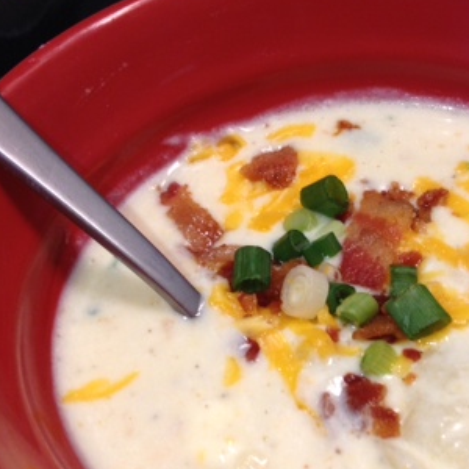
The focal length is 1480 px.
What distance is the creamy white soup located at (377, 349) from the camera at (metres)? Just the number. 0.262
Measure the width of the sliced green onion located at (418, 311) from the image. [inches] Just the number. 0.4
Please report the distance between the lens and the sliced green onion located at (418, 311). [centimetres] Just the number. 26.1
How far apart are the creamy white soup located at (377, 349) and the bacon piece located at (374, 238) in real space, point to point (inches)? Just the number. 1.1
